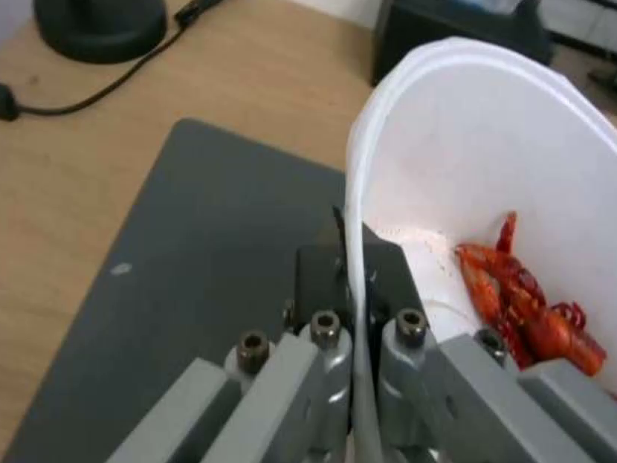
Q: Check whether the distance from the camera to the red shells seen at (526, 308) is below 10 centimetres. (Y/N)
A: N
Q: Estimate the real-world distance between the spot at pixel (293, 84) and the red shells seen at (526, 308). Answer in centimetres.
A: Best guess: 34.4 centimetres.
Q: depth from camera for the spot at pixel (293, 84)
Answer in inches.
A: Estimated at 18.3 inches.
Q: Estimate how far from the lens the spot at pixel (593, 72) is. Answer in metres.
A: It's about 2.465 metres away.
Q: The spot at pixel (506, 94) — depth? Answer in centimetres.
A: I'd say 18.6 centimetres.
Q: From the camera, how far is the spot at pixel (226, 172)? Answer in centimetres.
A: Estimated at 37.1 centimetres.
